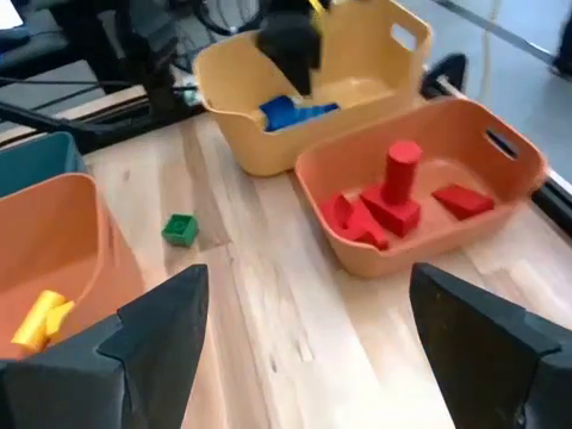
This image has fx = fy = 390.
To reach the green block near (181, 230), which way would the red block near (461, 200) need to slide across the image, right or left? left
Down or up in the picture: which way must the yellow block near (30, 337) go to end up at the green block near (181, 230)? up
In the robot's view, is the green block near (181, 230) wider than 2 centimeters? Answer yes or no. yes
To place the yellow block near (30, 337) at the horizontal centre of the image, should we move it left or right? right
